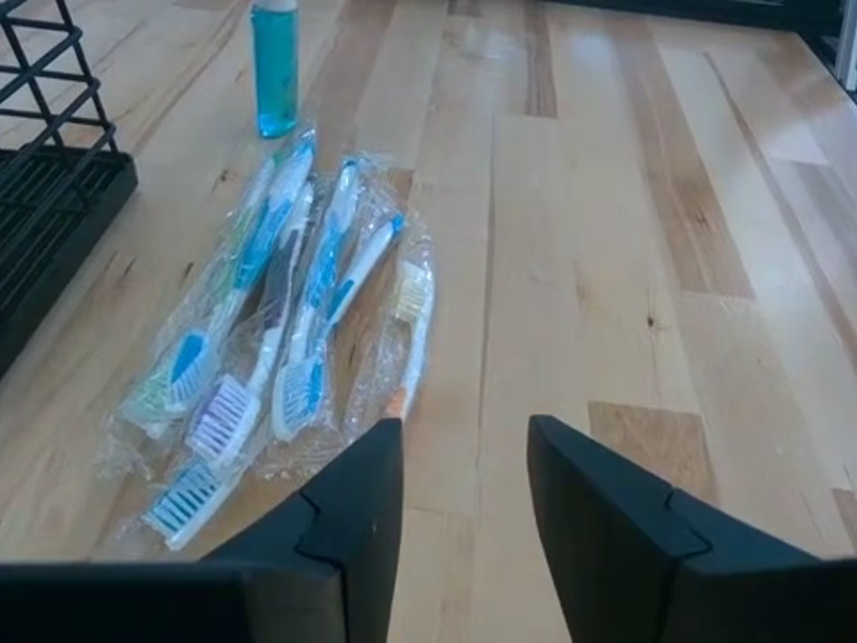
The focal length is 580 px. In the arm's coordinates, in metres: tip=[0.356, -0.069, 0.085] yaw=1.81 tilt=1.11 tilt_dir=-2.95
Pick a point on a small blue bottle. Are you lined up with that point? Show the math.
Small blue bottle: pixel (274, 59)
Spot straight below the gripper: (426, 601)
Error right in the picture ≈ -0.084 m
Error up in the picture ≈ 0.256 m
Picture right, in the arm's axes = (cos(yaw), sin(yaw)) = (cos(1.81), sin(1.81)) = (-0.237, 0.972)
Picture up, in the arm's axes = (-sin(yaw), cos(yaw)) = (-0.972, -0.237)
Move = error right · picture right + error up · picture up = -0.084 · (-0.237, 0.972) + 0.256 · (-0.972, -0.237) = (-0.229, -0.142) m
Target = tip + move = (0.356, -0.069) + (-0.229, -0.142) = (0.127, -0.211) m
Length of the move = √((-0.229)² + (-0.142)²) = 0.269 m
Lined up (within 0.02 m)? 0.269 ≥ 0.02, so no
